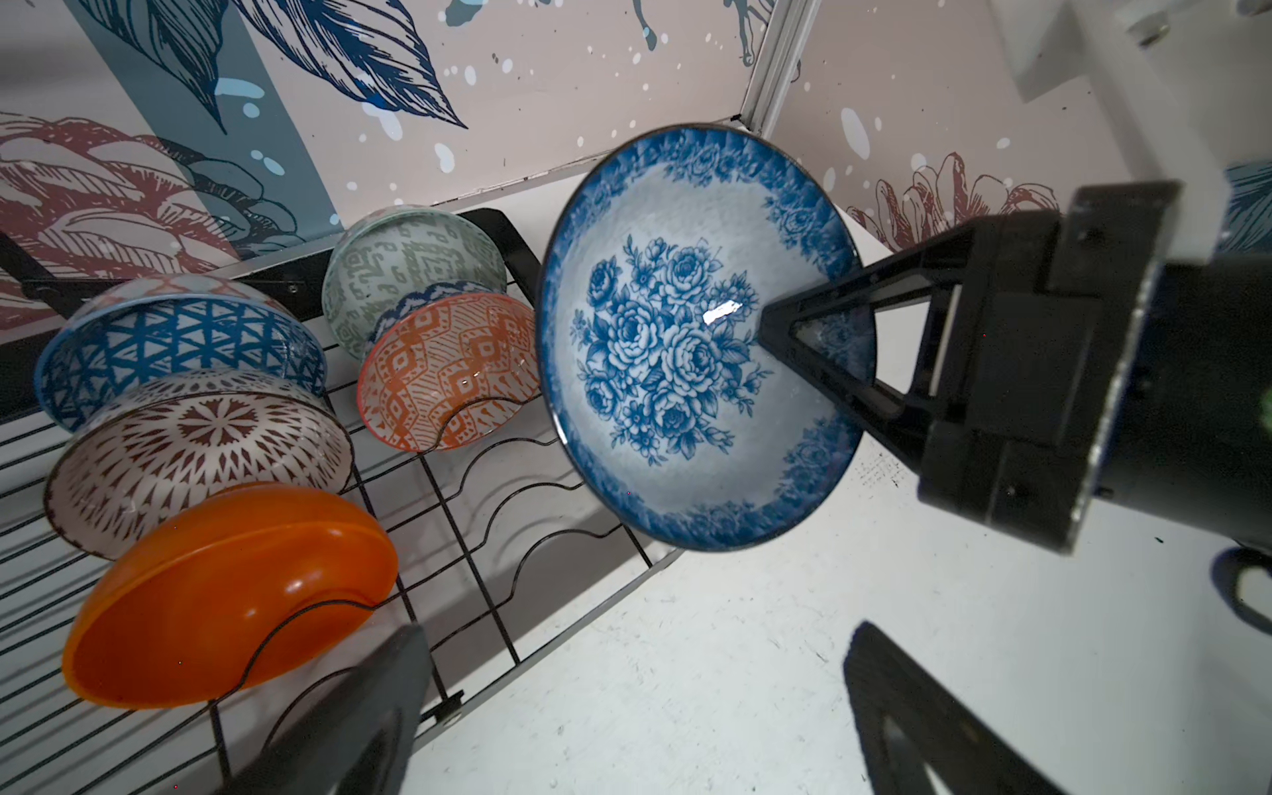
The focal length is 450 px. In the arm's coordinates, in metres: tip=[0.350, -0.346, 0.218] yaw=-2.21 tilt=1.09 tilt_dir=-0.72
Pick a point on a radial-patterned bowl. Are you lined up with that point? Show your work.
Radial-patterned bowl: pixel (205, 432)
Going straight down, the gripper lands at: (577, 697)
Error right in the picture ≈ -0.219 m
Error up in the picture ≈ 0.117 m
Picture right, in the arm's axes = (cos(yaw), sin(yaw)) = (cos(-2.21), sin(-2.21)) = (-0.597, -0.803)
Picture up, in the arm's axes = (-sin(yaw), cos(yaw)) = (0.803, -0.597)
Move = error right × picture right + error up × picture up = -0.219 × (-0.597, -0.803) + 0.117 × (0.803, -0.597) = (0.225, 0.106) m
New position = tip + move = (0.350, -0.346) + (0.225, 0.106) = (0.575, -0.240) m
Distance to move = √(0.225² + 0.106²) = 0.249 m
Lined up (within 0.02 m)? 0.249 ≥ 0.02, so no
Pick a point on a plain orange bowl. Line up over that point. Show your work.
Plain orange bowl: pixel (192, 619)
Going straight down, the gripper lands at: (577, 697)
Error right in the picture ≈ -0.178 m
Error up in the picture ≈ 0.026 m
Picture right, in the arm's axes = (cos(yaw), sin(yaw)) = (cos(-2.21), sin(-2.21)) = (-0.597, -0.803)
Picture up, in the arm's axes = (-sin(yaw), cos(yaw)) = (0.803, -0.597)
Move = error right × picture right + error up × picture up = -0.178 × (-0.597, -0.803) + 0.026 × (0.803, -0.597) = (0.127, 0.127) m
New position = tip + move = (0.350, -0.346) + (0.127, 0.127) = (0.477, -0.219) m
Distance to move = √(0.127² + 0.127²) = 0.180 m
Lined up before the move (within 0.02 m)? 0.180 ≥ 0.02, so no
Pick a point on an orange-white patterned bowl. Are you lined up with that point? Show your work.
Orange-white patterned bowl: pixel (452, 357)
Going straight down, the gripper lands at: (577, 697)
Error right in the picture ≈ -0.102 m
Error up in the picture ≈ 0.189 m
Picture right, in the arm's axes = (cos(yaw), sin(yaw)) = (cos(-2.21), sin(-2.21)) = (-0.597, -0.803)
Picture up, in the arm's axes = (-sin(yaw), cos(yaw)) = (0.803, -0.597)
Move = error right × picture right + error up × picture up = -0.102 × (-0.597, -0.803) + 0.189 × (0.803, -0.597) = (0.213, -0.031) m
New position = tip + move = (0.350, -0.346) + (0.213, -0.031) = (0.563, -0.377) m
Distance to move = √(0.213² + (-0.031)²) = 0.215 m
Lined up (within 0.02 m)? 0.215 ≥ 0.02, so no
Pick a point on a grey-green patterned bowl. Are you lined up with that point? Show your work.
Grey-green patterned bowl: pixel (408, 246)
Going straight down, the gripper lands at: (577, 697)
Error right in the picture ≈ -0.143 m
Error up in the picture ≈ 0.256 m
Picture right, in the arm's axes = (cos(yaw), sin(yaw)) = (cos(-2.21), sin(-2.21)) = (-0.597, -0.803)
Picture up, in the arm's axes = (-sin(yaw), cos(yaw)) = (0.803, -0.597)
Move = error right × picture right + error up × picture up = -0.143 × (-0.597, -0.803) + 0.256 × (0.803, -0.597) = (0.291, -0.038) m
New position = tip + move = (0.350, -0.346) + (0.291, -0.038) = (0.641, -0.384) m
Distance to move = √(0.291² + (-0.038)²) = 0.293 m
Lined up (within 0.02 m)? 0.293 ≥ 0.02, so no
